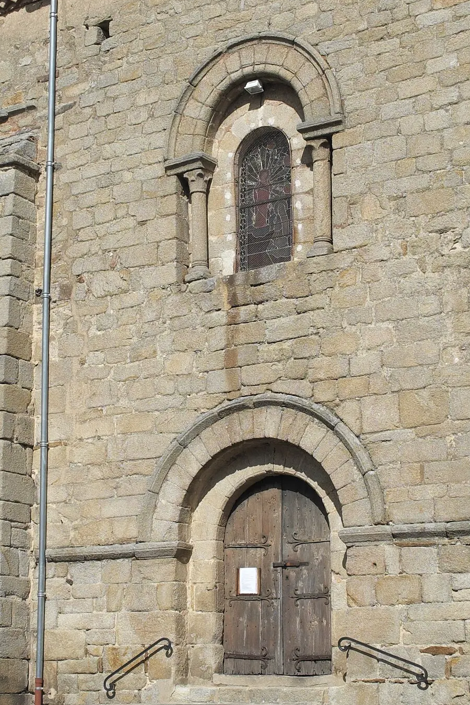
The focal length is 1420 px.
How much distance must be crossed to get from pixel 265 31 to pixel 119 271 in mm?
2508

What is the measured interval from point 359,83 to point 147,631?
486cm

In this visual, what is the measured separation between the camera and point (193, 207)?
12471 millimetres

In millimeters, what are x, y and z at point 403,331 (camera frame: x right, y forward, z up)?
(1289, 10906, 166)

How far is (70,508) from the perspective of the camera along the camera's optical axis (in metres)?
12.7

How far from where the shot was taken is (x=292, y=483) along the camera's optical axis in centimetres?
1175

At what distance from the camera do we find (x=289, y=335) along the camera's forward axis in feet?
38.1

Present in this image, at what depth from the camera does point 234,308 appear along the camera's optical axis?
11943 millimetres

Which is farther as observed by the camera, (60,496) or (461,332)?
(60,496)

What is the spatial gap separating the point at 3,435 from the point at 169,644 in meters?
2.50

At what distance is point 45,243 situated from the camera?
13374mm

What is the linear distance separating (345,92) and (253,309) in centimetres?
195

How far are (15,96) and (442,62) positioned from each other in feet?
15.9

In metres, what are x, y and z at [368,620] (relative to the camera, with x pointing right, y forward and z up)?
(1.00, 10.75, -2.00)

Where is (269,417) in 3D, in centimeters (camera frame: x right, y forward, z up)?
(28, 1158, -52)

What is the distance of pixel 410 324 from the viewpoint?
1088 centimetres

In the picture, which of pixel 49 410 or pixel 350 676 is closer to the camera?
pixel 350 676

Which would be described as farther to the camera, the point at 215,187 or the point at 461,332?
the point at 215,187

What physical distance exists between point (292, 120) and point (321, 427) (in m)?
2.74

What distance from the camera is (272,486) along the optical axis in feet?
39.0

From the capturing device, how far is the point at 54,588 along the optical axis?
41.6 ft
